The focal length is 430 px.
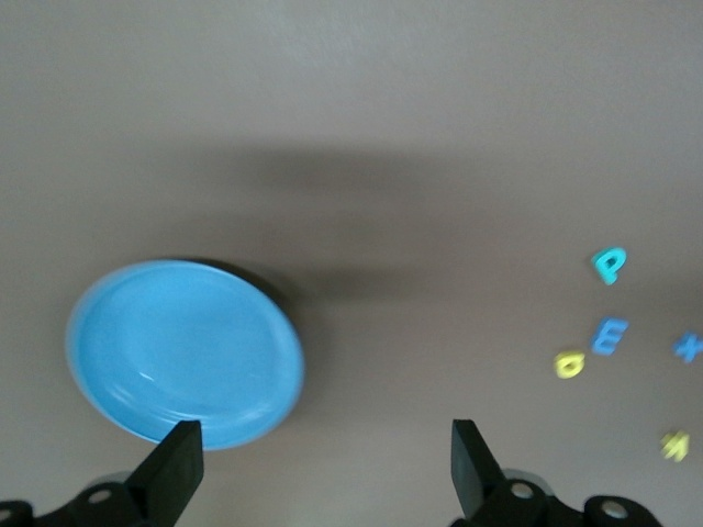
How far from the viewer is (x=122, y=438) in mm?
437

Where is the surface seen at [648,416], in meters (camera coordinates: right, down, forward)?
(0.321, 0.162, 0.461)

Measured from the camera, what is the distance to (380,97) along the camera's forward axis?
32.1cm

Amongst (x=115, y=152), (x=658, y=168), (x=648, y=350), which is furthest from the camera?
(x=648, y=350)

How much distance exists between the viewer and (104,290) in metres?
0.350

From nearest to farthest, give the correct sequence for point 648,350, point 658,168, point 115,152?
point 115,152
point 658,168
point 648,350

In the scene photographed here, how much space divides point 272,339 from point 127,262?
14.1cm

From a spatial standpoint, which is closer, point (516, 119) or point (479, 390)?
point (516, 119)

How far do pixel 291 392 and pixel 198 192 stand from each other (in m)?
0.195

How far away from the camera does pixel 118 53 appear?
0.985ft

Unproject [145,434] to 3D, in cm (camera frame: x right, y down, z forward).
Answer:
(-19.9, 15.8, 40.2)

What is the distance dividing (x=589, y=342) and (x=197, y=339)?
378mm

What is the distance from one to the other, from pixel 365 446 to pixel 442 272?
0.213m

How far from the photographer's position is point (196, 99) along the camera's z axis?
1.034ft

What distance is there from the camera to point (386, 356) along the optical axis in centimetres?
41.3

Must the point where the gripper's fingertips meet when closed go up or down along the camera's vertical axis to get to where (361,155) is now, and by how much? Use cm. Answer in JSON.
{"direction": "up", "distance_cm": 15.2}

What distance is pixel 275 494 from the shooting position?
480mm

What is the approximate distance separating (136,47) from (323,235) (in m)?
0.192

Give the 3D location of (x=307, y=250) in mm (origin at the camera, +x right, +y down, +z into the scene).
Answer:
(-41, -15, 367)

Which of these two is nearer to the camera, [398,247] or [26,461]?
[398,247]

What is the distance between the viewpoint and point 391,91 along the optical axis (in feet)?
1.051

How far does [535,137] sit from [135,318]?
14.73 inches

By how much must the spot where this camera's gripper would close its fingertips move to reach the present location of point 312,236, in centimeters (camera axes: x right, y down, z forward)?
(-2.6, -8.9, 19.8)

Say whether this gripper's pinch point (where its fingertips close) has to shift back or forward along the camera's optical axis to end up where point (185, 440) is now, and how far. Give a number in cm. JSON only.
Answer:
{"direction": "back", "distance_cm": 2.9}

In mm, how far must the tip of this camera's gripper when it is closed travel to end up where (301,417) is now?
292

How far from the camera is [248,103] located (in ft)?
1.044
